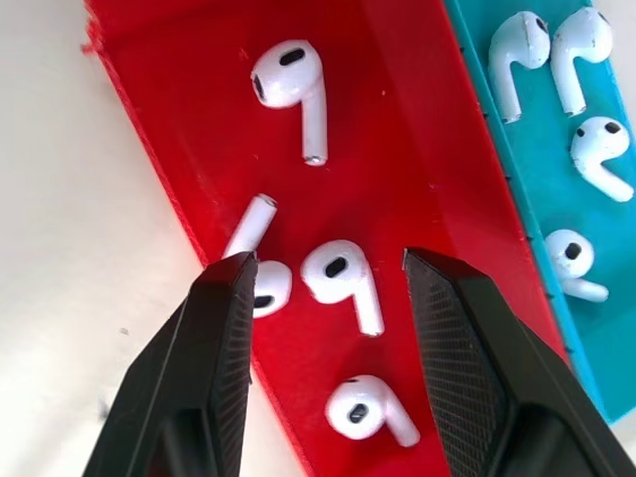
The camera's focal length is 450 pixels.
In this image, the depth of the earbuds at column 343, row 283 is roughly 12.4 centimeters.
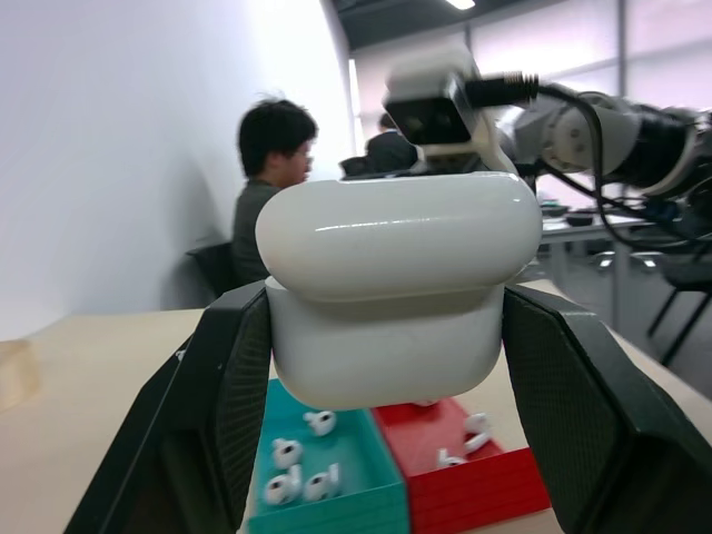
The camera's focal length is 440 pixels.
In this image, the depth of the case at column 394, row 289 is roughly 8.3 centimeters.
